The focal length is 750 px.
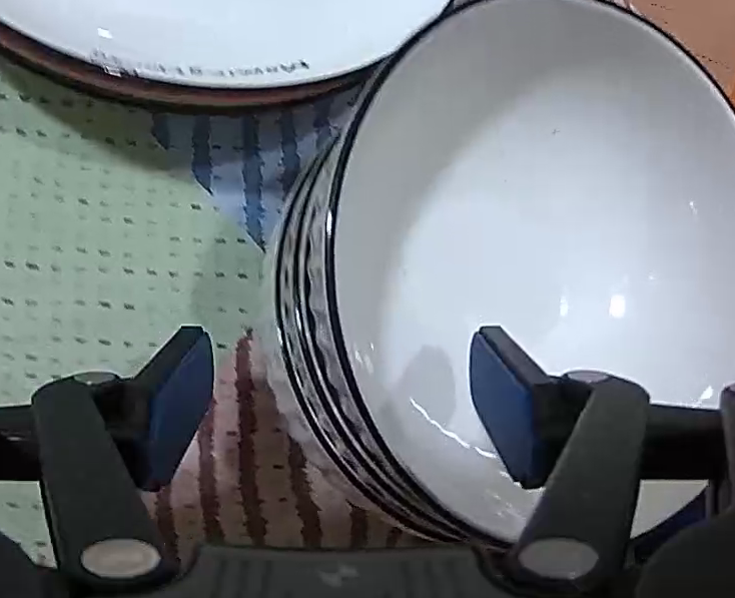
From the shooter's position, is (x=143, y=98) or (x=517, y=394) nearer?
(x=517, y=394)

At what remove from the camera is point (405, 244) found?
176 millimetres

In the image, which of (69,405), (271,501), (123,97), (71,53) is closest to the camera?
(69,405)

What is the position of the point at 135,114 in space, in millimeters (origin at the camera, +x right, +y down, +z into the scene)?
(-71, -55, 215)

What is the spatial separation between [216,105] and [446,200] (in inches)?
2.55

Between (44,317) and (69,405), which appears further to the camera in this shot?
(44,317)

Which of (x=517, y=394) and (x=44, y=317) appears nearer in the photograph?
(x=517, y=394)

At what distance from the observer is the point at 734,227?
0.169 metres

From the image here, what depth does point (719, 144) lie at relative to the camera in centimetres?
16.7

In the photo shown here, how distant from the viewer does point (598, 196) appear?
0.186m

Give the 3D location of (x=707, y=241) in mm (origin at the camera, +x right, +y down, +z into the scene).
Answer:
(85, -12, 175)

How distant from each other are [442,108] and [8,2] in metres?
0.115

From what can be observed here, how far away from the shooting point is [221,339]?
0.211 m

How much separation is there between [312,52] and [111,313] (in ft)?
0.307

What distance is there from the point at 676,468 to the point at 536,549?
0.043 metres

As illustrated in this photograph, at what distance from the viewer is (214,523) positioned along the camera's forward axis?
0.197 meters

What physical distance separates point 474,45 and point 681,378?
97 mm

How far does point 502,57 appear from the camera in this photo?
0.169 m

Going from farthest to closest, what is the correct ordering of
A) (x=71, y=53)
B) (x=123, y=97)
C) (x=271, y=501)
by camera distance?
(x=271, y=501) > (x=123, y=97) > (x=71, y=53)

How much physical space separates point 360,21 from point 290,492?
0.141 meters

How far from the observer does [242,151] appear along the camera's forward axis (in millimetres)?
227

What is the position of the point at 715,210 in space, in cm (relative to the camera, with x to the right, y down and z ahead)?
(8.7, -1.9, 17.2)

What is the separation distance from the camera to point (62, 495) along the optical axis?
0.075 m
